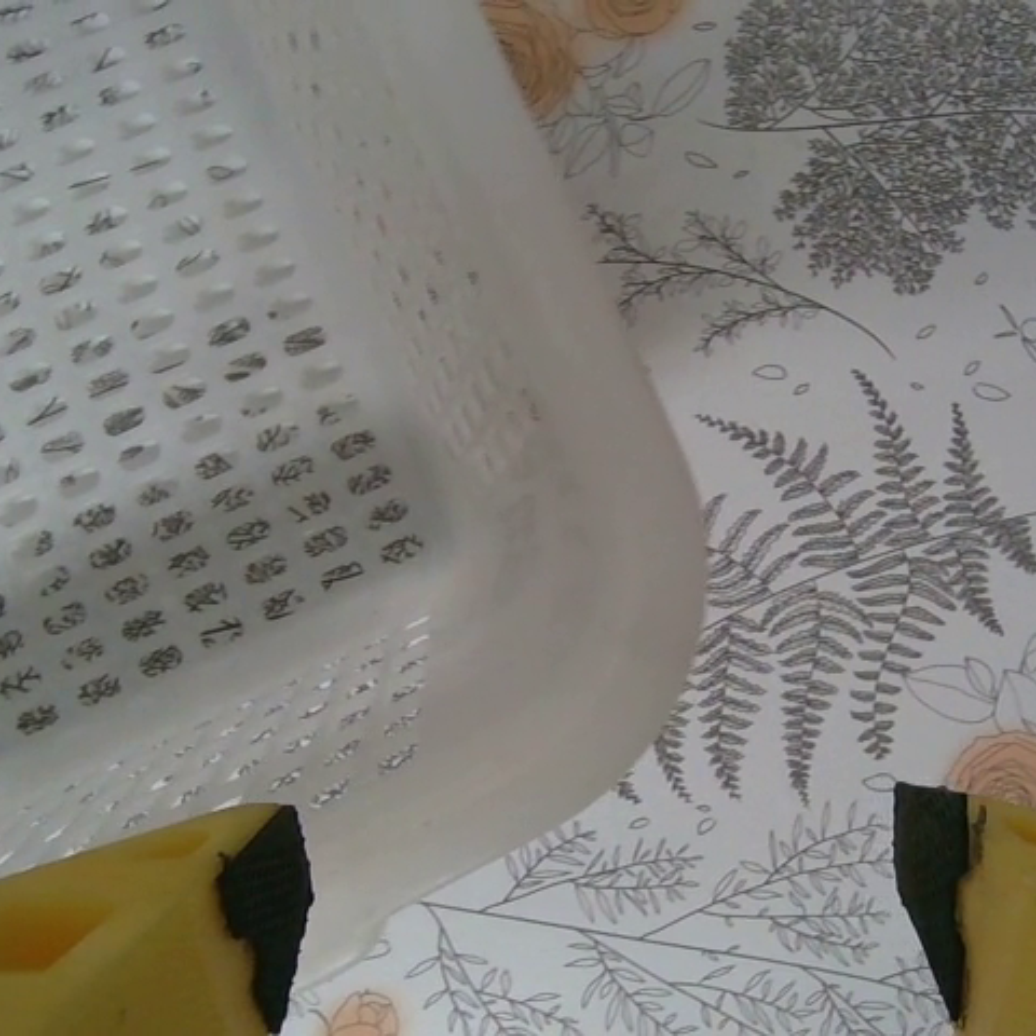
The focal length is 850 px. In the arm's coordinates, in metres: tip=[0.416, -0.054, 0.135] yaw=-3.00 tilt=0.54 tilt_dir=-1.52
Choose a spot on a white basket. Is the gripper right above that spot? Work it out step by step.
White basket: at (301, 506)
Where the gripper would land: (577, 705)
Offset right in the image ≈ -0.068 m
Offset up in the image ≈ 0.050 m
Image right, in the arm's axes = (cos(yaw), sin(yaw)) = (cos(-3.00), sin(-3.00)) = (-0.990, -0.141)
Image up, in the arm's axes = (-sin(yaw), cos(yaw)) = (0.141, -0.990)
Move = offset right × image right + offset up × image up = -0.068 × (-0.990, -0.141) + 0.050 × (0.141, -0.990) = (0.074, -0.040) m
Target = tip + move = (0.416, -0.054) + (0.074, -0.040) = (0.490, -0.094) m
Distance to move = √(0.074² + (-0.040)²) = 0.084 m
Lined up (within 0.02 m)? 0.084 ≥ 0.02, so no
